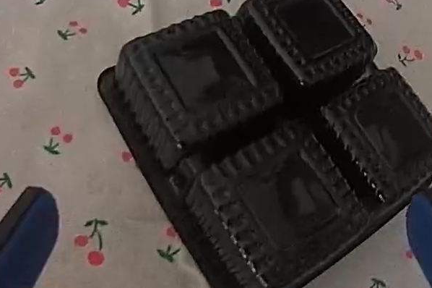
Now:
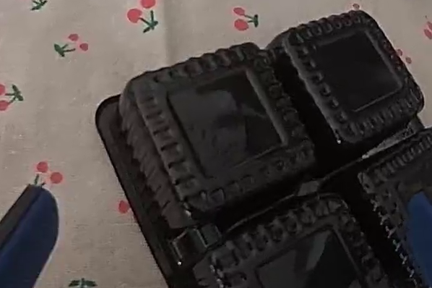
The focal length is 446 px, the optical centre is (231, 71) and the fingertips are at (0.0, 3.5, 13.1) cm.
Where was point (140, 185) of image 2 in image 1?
[138, 134]
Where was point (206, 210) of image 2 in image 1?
[193, 141]
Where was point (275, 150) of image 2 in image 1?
[247, 91]
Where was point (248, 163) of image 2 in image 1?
[225, 101]
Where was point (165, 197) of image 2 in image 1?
[158, 138]
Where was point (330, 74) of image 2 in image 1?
[289, 29]
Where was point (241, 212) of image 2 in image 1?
[223, 144]
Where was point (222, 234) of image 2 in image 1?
[208, 161]
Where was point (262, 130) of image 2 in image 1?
[234, 75]
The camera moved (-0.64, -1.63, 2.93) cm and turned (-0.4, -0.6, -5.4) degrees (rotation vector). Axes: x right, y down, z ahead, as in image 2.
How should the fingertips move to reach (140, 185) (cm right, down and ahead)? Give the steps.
Match in image 1: (138, 134)
Lens distortion: small
Corrected for the turn = (138, 134) rotated by (0.4, 0.6, 5.4) degrees = (138, 122)
Shift in y = 122 − 185 = -63 px
Pixels from centre = 122 − 71 = 51 px
Depth = (focal length × move down − pixels from centre × move ahead) ÷ shift = (446 × (-1.63) − 51 × 2.93) ÷ (-63) = (-726.98 − 149.43) ÷ (-63) = -876.41 ÷ (-63) = 13.9 cm
Right of the camera ≈ -2.9 cm
Down from the camera ≈ 3.7 cm
From the fingertips = (right, down, depth) − fingertips = (-2.9, 3.7, 13.9) − (0.0, 3.5, 13.1) = (-2.9, 0.2, 0.8) cm
Would closing now pinch that exact spot? maybe
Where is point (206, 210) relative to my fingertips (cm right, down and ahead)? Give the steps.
Match in image 1: (193, 141)
Lens distortion: small
Corrected for the turn = (193, 141) rotated by (0.4, 0.6, 5.4) degrees = (191, 134)
Shift in y = 134 − 210 = -76 px
Pixels from centre = 134 − 71 = 63 px
Depth = (focal length × move down − pixels from centre × move ahead) ÷ shift = (446 × (-1.63) − 63 × 2.93) ÷ (-76) = (-726.98 − 184.59) ÷ (-76) = -911.57 ÷ (-76) = 12.0 cm
Right of the camera ≈ -0.7 cm
Down from the camera ≈ 3.9 cm
From the fingertips = (right, down, depth) − fingertips = (-0.7, 3.9, 12.0) − (0.0, 3.5, 13.1) = (-0.7, 0.4, -1.1) cm
Would closing now pinch that exact spot? yes
